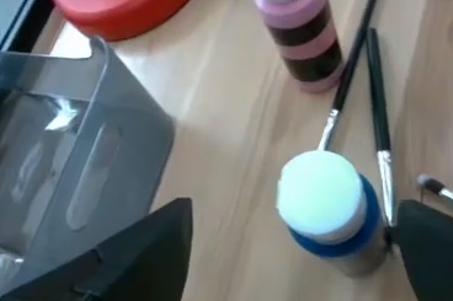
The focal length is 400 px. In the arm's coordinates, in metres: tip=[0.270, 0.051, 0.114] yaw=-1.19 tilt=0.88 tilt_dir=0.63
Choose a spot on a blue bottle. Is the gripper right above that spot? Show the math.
Blue bottle: pixel (329, 209)
Going straight down, the gripper lands at: (306, 240)
Gap right in the image ~ 0.008 m
Gap up in the image ~ 0.009 m
Image right, in the arm's axes = (cos(yaw), sin(yaw)) = (cos(-1.19), sin(-1.19)) = (0.372, -0.928)
Image up, in the arm's axes = (-sin(yaw), cos(yaw)) = (0.928, 0.372)
Move = gap right * image right + gap up * image up = 0.008 * (0.372, -0.928) + 0.009 * (0.928, 0.372) = (0.011, -0.004) m
Goal = tip + move = (0.270, 0.051) + (0.011, -0.004) = (0.281, 0.047) m
Length of the move = sqrt(0.011**2 + (-0.004)**2) = 0.012 m
Lined up (within 0.02 m)? 0.012 < 0.02, so yes
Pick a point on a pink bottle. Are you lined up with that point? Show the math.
Pink bottle: pixel (294, 9)
Going straight down, the gripper lands at: (306, 240)
Gap right in the image ~ 0.000 m
Gap up in the image ~ 0.112 m
Image right, in the arm's axes = (cos(yaw), sin(yaw)) = (cos(-1.19), sin(-1.19)) = (0.372, -0.928)
Image up, in the arm's axes = (-sin(yaw), cos(yaw)) = (0.928, 0.372)
Move = gap right * image right + gap up * image up = 0.000 * (0.372, -0.928) + 0.112 * (0.928, 0.372) = (0.104, 0.042) m
Goal = tip + move = (0.270, 0.051) + (0.104, 0.042) = (0.374, 0.093) m
Length of the move = sqrt(0.104**2 + 0.042**2) = 0.112 m
Lined up (within 0.02 m)? 0.112 >= 0.02, so no
